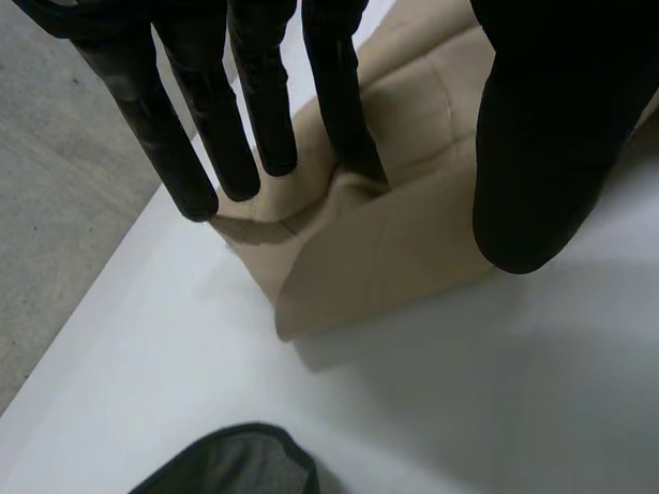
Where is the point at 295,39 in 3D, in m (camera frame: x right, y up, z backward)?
(-0.042, 0.256, -0.518)

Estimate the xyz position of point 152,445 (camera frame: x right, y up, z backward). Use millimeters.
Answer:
(-96, -108, -225)

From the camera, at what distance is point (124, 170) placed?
55.8cm

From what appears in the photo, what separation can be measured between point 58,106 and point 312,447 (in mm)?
543

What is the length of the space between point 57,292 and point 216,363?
15.25 inches

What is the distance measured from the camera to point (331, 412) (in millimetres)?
151

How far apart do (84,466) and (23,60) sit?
18.35 inches

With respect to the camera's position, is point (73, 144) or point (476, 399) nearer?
point (476, 399)

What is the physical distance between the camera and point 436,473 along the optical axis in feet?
0.379

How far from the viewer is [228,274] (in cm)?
27.3

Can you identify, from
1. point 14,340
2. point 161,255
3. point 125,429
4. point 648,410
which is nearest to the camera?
point 648,410

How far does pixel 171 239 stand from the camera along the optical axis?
397mm

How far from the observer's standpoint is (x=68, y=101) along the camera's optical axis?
1.693 ft

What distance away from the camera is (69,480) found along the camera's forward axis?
0.878ft

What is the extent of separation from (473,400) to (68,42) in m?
0.615

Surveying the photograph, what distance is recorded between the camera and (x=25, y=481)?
1.034 ft

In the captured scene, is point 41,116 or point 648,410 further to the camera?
point 41,116

